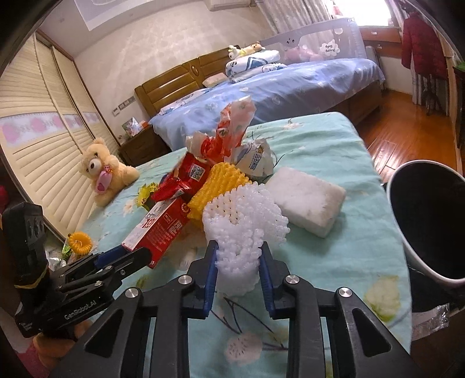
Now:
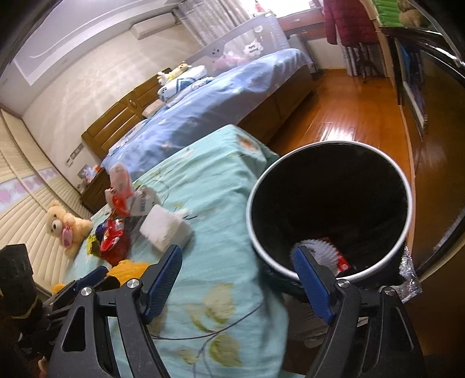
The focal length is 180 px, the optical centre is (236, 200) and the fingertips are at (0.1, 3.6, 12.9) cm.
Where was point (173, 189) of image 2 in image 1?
[287, 156]
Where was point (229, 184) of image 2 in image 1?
[370, 171]
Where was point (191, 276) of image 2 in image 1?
[349, 265]
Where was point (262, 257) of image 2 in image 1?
[411, 254]
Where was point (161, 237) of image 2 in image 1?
[316, 207]
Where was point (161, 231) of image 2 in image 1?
[315, 200]
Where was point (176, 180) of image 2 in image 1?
[287, 149]
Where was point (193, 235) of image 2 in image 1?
[339, 215]
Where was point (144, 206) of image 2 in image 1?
[257, 164]
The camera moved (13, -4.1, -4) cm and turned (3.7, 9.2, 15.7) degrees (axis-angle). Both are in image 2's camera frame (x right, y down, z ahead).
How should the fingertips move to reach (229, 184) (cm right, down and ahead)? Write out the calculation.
Same point in image 1: (370, 171)
Lens distortion: too large to triangulate
Depth ~ 24.1 cm
Right of the camera = (x - centre x) * depth / focal length = (229 - 236) * 24.1 / 180 = -0.9 cm
Down from the camera = (y - centre y) * depth / focal length = (184 - 200) * 24.1 / 180 = -2.1 cm
From the fingertips = (right, down, depth) - fingertips = (-0.9, -2.1, 24.1) - (0.1, 3.6, 12.9) = (-1.0, -5.7, 11.2) cm
Between the fingers? no
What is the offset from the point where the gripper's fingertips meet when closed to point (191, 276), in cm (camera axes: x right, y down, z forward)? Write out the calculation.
Same point in image 1: (349, 265)
Lens distortion: too large to triangulate
Depth ~ 17.3 cm
Right of the camera ~ -4.7 cm
Down from the camera ~ 8.0 cm
From the fingertips = (right, down, depth) - fingertips = (-4.7, 8.0, 17.3) - (0.1, 3.6, 12.9) = (-4.8, 4.4, 4.4) cm
Between the fingers? no
